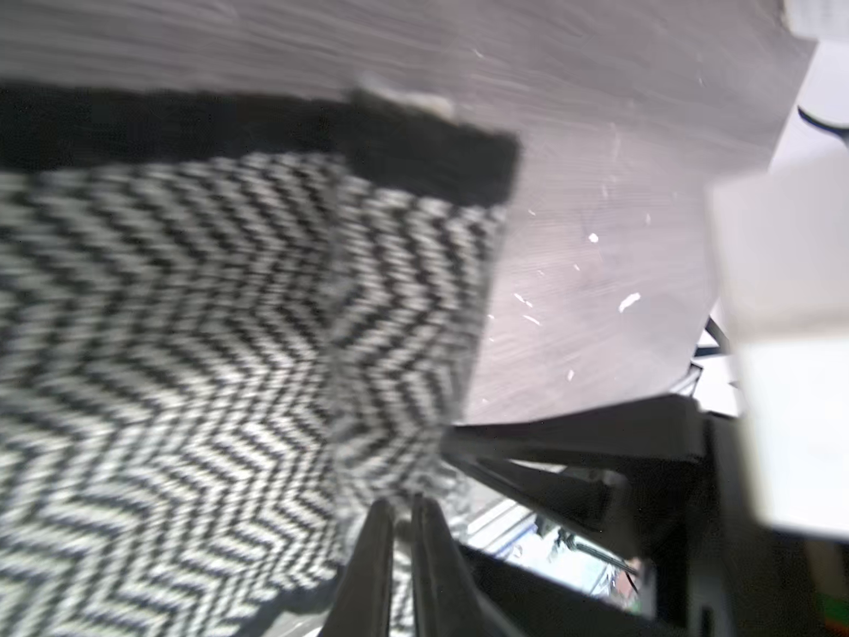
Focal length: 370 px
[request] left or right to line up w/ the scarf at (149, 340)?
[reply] Left.
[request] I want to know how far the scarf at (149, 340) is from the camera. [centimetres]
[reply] About 10.4 cm.
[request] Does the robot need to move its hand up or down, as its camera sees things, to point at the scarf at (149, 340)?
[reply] Up.
